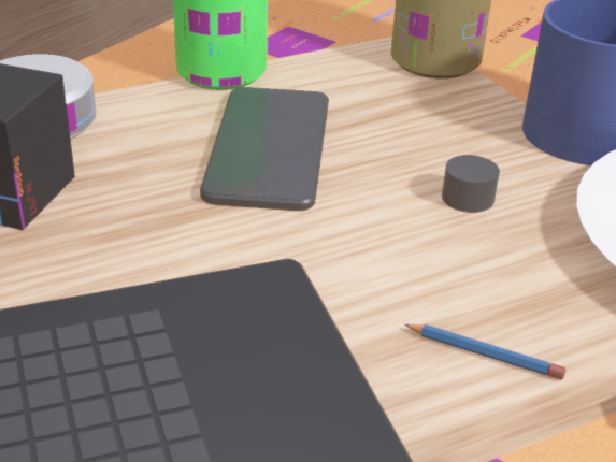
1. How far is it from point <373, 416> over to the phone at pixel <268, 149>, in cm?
25.6 cm
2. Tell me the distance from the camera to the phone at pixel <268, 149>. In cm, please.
66.2 cm
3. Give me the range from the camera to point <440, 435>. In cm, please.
46.5 cm
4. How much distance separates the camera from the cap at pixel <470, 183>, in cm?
60.9 cm
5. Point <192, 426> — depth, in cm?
44.5 cm
